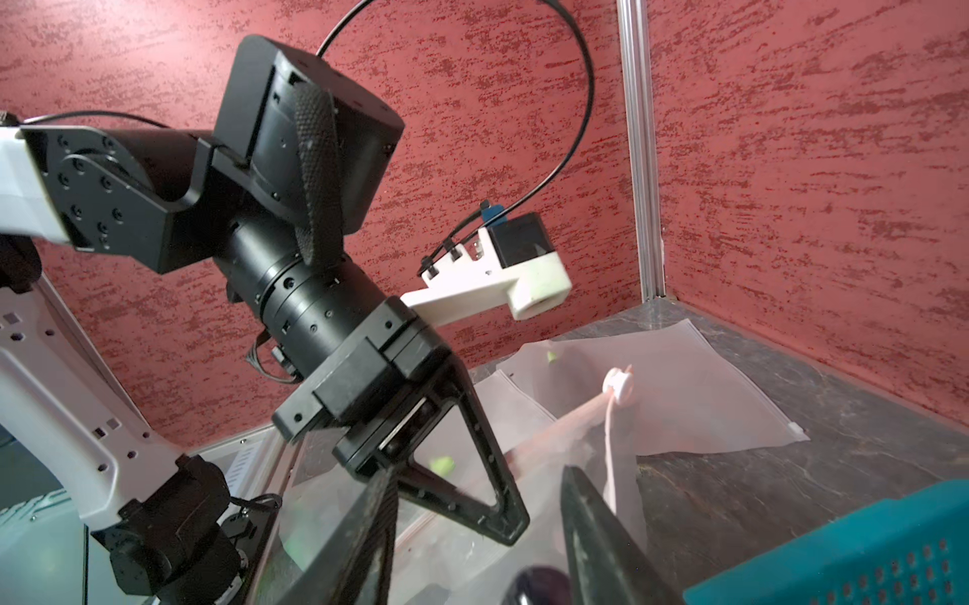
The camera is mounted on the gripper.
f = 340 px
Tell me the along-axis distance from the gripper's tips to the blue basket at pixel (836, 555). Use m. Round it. 0.04 m along the approach axis.
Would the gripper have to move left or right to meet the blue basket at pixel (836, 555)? Right for the blue basket at pixel (836, 555).
